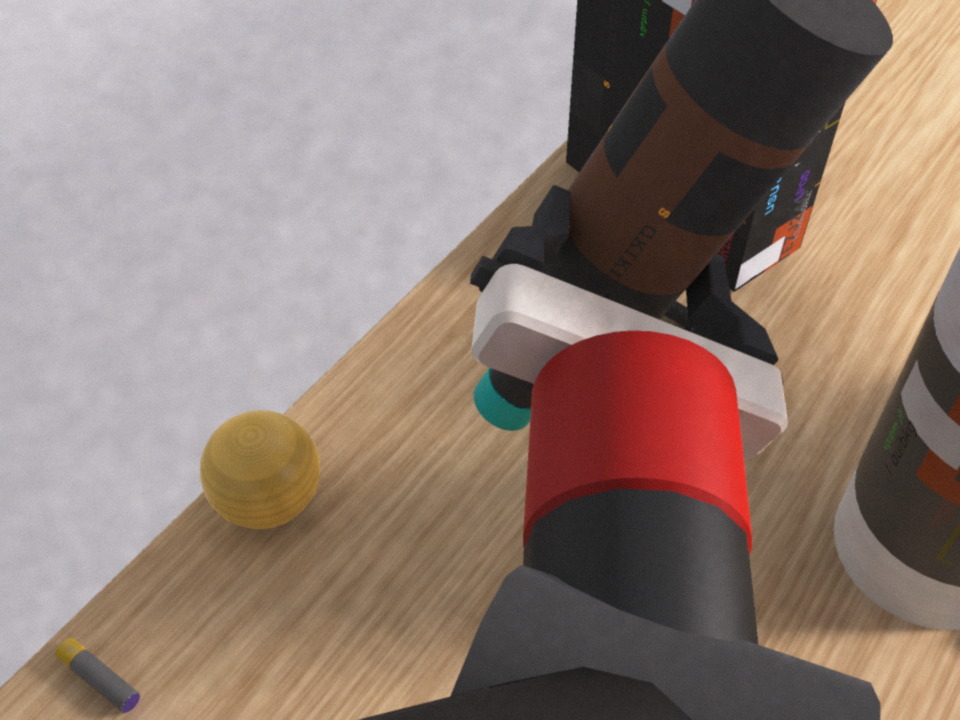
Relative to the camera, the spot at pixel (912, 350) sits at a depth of 439 millimetres.
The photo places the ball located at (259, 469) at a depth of 495 millimetres.
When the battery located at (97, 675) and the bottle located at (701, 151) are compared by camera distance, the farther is the battery.
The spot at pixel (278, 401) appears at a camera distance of 1541 millimetres.
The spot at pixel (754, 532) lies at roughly 531 millimetres from the camera.
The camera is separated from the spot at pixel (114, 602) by 510 millimetres.
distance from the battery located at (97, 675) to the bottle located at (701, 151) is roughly 338 millimetres
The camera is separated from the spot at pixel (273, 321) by 1637 millimetres.
